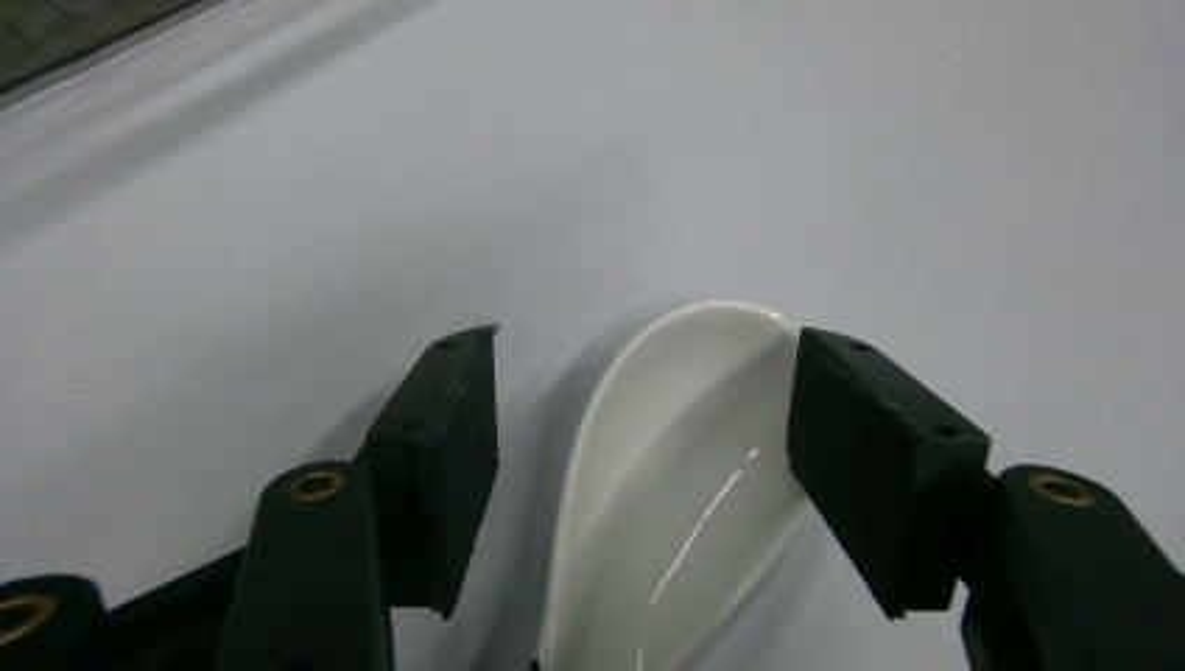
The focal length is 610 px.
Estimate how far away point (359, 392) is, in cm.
11.4
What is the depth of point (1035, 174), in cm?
16.9
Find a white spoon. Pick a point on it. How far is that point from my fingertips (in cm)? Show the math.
Where the fingertips would meet: at (644, 375), depth: about 11.4 cm
White spoon: at (672, 490), depth: about 9.9 cm
Forward = object depth - fingertip depth = 9.9 - 11.4 = -1.5 cm
Right of the fingertips: about 0.3 cm
Down from the fingertips: about 1.8 cm
Straight-line distance = sqrt(forward^2 + right^2 + down^2) = sqrt((-1.5)^2 + 0.3^2 + 1.8^2) = 2.4 cm
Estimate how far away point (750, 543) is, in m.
0.10
